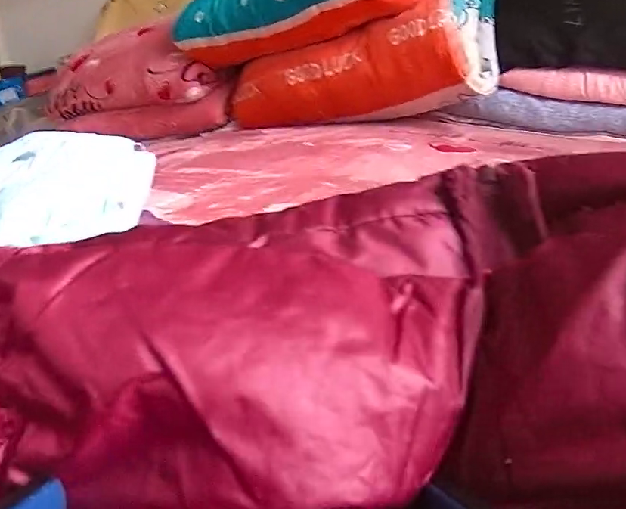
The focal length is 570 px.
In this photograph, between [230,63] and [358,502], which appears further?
[230,63]

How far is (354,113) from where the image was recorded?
43.41 inches

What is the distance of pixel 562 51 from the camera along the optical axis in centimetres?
98.1

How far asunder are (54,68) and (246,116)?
1308 millimetres

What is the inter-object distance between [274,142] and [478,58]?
423mm

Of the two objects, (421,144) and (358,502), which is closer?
(358,502)

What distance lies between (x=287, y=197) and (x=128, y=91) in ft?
2.75

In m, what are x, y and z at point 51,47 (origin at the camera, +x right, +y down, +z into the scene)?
(-1.028, -0.896, 2.034)

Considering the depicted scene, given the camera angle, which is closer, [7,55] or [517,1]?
[517,1]

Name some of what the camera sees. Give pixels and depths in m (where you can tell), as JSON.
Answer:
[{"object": "crimson puffer jacket", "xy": [283, 365]}, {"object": "bed", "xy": [321, 161], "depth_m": 0.834}]

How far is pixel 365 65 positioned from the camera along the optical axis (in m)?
1.03

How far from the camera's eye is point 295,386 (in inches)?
4.65

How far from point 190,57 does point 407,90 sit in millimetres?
510

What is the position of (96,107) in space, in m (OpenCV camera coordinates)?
(-0.554, -0.406, 1.378)

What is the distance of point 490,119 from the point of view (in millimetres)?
1079

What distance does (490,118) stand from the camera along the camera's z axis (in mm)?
1071

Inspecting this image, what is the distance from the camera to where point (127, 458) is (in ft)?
0.38

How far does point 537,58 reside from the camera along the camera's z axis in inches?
39.65
